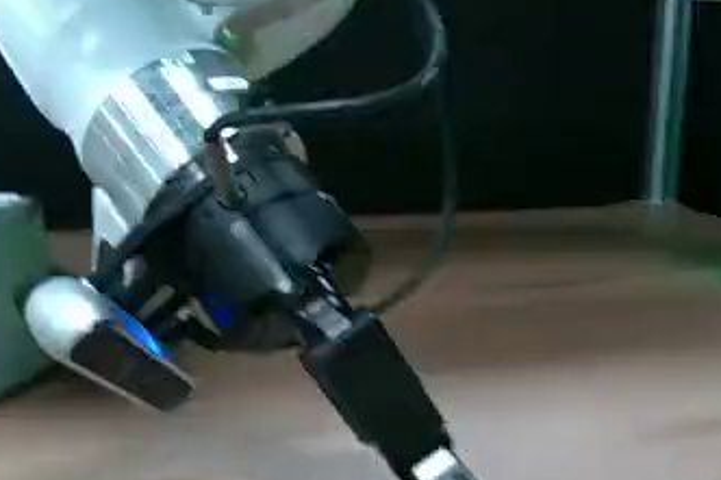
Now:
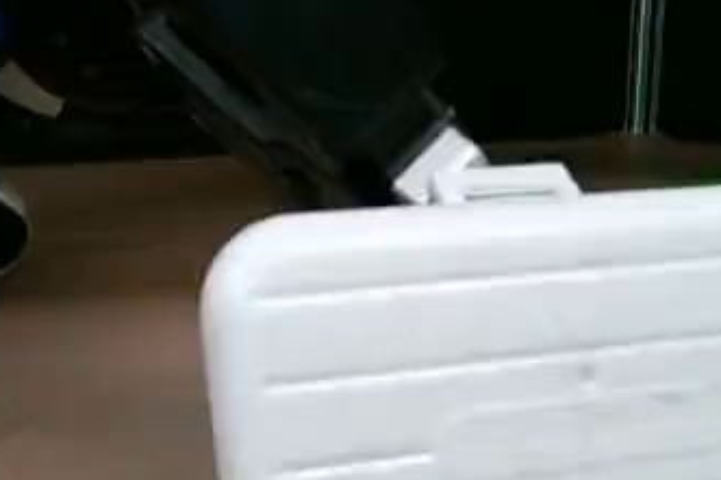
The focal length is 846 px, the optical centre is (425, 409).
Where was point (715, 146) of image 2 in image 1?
out of view
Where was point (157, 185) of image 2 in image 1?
hidden
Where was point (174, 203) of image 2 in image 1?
hidden
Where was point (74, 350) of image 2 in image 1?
[231, 448]
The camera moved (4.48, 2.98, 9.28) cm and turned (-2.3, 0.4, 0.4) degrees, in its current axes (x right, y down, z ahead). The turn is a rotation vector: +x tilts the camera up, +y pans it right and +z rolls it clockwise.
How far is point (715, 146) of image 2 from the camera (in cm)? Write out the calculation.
Same point in image 1: out of view, so can't triangulate
Depth ≈ 112.0 cm
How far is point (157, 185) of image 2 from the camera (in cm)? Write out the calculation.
Same point in image 1: hidden, so can't triangulate
Depth ≈ 88.6 cm
